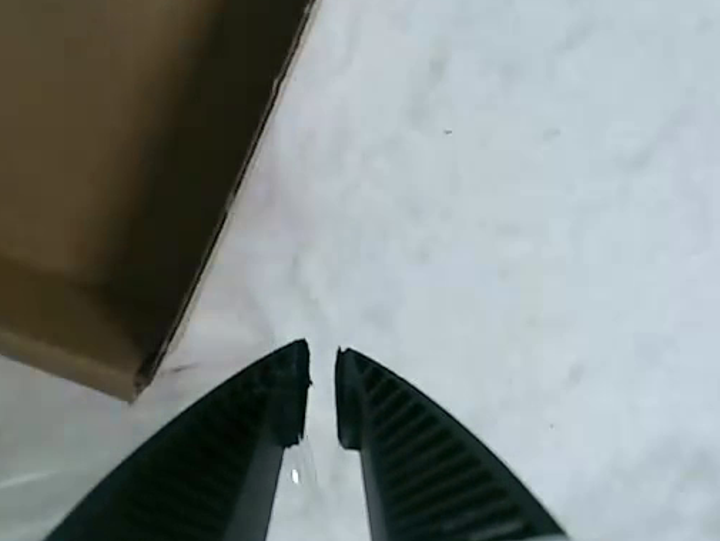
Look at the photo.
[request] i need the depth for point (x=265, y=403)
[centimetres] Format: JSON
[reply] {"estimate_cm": 11.8}
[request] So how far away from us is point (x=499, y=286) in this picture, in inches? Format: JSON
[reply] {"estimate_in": 7.2}
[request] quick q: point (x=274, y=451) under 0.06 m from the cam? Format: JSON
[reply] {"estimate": false}
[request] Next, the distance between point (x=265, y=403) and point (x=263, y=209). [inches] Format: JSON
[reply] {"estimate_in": 2.8}
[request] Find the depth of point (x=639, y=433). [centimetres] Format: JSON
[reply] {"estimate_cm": 18.9}
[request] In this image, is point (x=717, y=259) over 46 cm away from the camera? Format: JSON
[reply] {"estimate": false}
